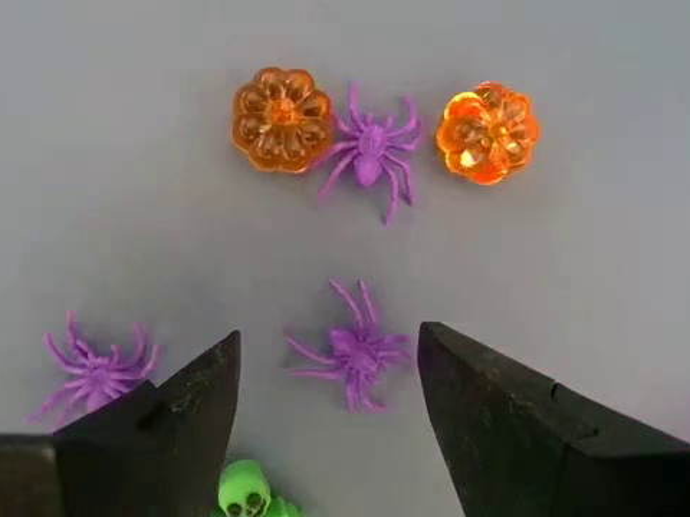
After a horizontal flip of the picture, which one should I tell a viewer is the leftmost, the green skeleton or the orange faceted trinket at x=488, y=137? The orange faceted trinket
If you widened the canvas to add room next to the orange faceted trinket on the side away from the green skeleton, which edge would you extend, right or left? Right
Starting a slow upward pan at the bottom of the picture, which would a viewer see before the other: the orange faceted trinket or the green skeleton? The green skeleton
